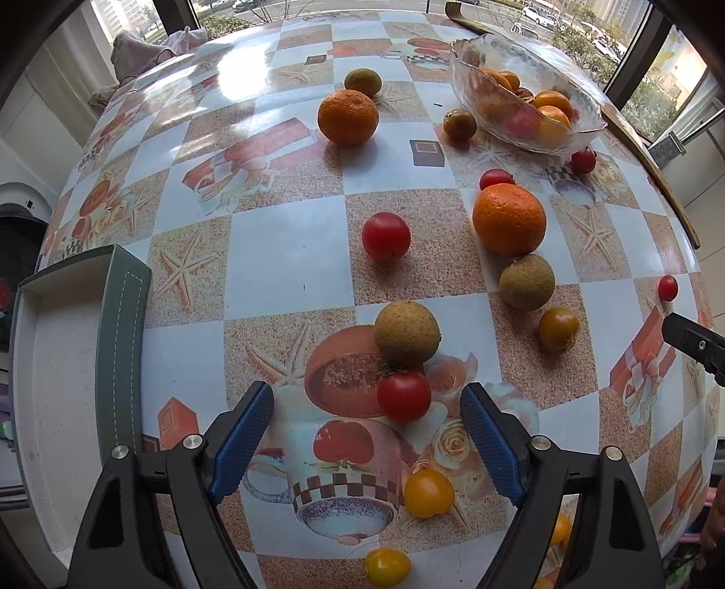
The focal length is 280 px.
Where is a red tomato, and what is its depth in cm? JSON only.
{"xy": [386, 234], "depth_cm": 11.7}
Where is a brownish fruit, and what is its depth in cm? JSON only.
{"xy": [560, 325], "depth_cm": 10.6}
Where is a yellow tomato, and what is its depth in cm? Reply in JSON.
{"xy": [429, 494], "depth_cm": 9.2}
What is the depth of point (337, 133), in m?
0.137
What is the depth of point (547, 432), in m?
0.110
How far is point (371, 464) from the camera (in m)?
0.110
